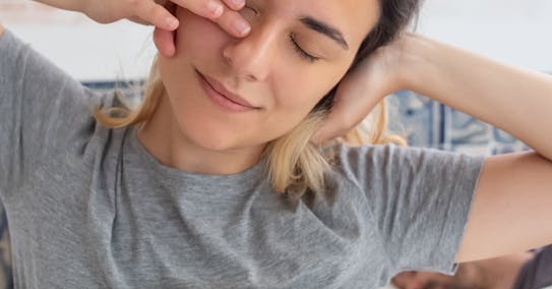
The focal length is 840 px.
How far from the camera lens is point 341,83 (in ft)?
3.67

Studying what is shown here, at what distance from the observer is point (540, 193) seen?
108 centimetres

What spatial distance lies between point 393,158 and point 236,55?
1.06ft

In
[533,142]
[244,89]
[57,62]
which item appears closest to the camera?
[244,89]

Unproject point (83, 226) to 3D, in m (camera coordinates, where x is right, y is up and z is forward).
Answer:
(-0.24, -0.10, 1.04)

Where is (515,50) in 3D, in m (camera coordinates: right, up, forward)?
(0.56, 0.22, 1.98)

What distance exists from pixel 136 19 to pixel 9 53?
0.25 m

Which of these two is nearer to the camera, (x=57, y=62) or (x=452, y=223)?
(x=452, y=223)

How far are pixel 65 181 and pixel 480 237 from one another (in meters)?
0.53

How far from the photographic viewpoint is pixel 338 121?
3.65 feet

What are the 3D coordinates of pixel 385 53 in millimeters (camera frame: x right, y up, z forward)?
(144, 120, 1103)

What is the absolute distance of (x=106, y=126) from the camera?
1.11 metres

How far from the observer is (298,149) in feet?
3.53

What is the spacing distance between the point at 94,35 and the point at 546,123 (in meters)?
1.09

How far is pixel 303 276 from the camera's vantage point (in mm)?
1038

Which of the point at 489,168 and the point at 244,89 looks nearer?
the point at 244,89

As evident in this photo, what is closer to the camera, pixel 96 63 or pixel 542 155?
pixel 542 155

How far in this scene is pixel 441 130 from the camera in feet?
6.32

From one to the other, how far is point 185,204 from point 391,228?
0.89 ft

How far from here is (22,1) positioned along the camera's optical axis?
179 centimetres

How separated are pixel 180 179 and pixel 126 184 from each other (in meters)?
0.07

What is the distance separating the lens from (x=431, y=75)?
1108mm

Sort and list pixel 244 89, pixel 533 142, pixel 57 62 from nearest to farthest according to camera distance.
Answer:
pixel 244 89
pixel 533 142
pixel 57 62
